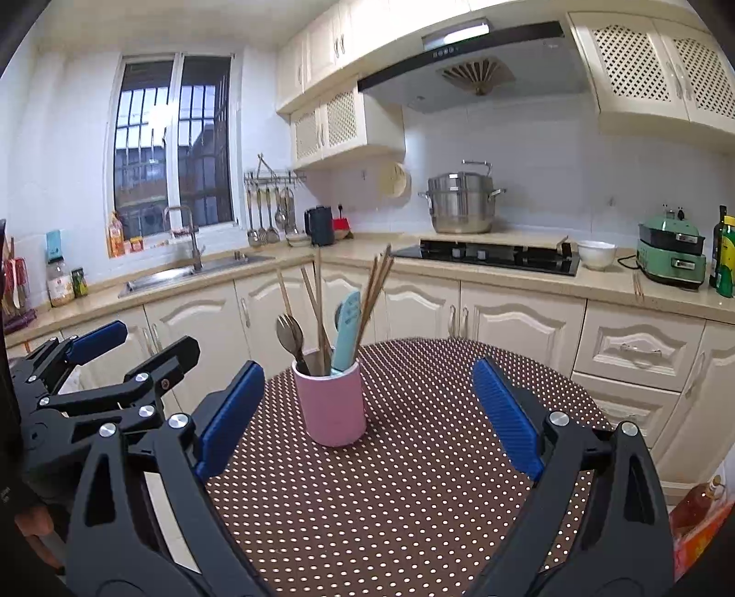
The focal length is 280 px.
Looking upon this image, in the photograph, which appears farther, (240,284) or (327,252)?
(327,252)

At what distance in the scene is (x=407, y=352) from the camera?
1.787 ft

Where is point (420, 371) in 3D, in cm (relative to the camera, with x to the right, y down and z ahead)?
(8.9, 15.3, 47.5)

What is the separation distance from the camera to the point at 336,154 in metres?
1.503

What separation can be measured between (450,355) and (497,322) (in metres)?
0.366

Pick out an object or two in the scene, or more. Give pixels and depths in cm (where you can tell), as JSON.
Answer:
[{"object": "beige worktop", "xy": [597, 280], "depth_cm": 60.2}, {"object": "round table", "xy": [414, 482], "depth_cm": 24.9}, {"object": "stainless steel sink", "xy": [189, 272]}, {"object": "pink cylindrical utensil holder", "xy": [331, 407], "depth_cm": 30.2}, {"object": "large steel stockpot", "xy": [462, 202], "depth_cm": 102.0}, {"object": "dark metal spoon-fork", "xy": [290, 333], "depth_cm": 34.4}]

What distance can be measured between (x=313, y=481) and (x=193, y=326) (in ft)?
3.330

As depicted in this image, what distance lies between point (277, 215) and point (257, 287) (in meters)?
0.770

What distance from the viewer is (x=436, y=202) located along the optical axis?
42.75 inches

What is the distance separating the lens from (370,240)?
1.678 m

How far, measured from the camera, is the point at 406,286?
40.63 inches

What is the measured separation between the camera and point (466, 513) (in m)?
0.199

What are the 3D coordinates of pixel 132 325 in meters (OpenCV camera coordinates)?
(-0.937, 0.165, 0.822)

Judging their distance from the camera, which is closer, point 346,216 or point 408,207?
point 408,207

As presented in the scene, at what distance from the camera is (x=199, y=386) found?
104.7cm

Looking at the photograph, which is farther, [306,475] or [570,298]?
[570,298]

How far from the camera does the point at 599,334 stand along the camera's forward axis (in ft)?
1.854

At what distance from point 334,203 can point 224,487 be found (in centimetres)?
203.6
